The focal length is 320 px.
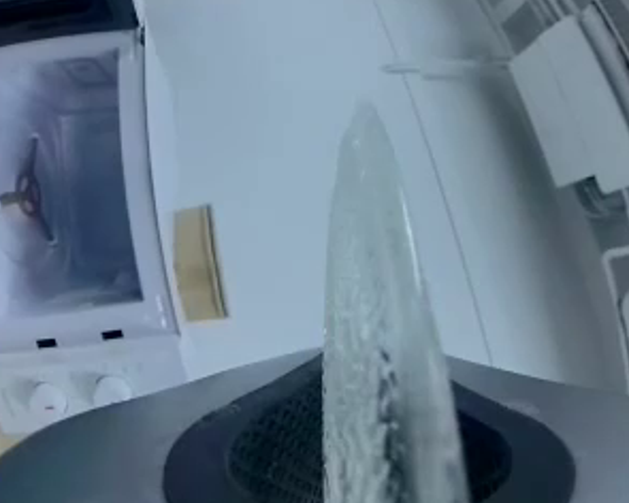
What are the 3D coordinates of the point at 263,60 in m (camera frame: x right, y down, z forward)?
(-0.259, -0.880, 1.330)

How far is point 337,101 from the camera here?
1405 mm

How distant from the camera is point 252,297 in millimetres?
1183

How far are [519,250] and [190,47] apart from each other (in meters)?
1.965

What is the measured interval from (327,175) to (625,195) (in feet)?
4.978

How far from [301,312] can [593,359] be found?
187.6cm

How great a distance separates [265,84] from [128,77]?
3.824ft

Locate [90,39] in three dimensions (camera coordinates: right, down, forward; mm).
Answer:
(-257, -219, 273)

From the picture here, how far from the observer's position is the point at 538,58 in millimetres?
1360

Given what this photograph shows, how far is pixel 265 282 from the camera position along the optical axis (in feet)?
3.946

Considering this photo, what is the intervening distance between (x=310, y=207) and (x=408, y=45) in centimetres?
121.1

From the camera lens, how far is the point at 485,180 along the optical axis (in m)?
1.585

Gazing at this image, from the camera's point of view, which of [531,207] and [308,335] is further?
[531,207]

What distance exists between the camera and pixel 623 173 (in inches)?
44.80

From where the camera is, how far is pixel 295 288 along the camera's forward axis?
122.8 cm

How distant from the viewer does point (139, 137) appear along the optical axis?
31.2cm

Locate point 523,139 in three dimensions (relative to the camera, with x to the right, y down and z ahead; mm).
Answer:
(1360, -688, 1740)

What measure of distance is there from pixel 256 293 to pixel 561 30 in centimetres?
201.8

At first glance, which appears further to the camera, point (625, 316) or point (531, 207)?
point (531, 207)

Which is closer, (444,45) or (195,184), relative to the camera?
(195,184)

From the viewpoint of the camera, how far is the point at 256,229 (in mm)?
1225
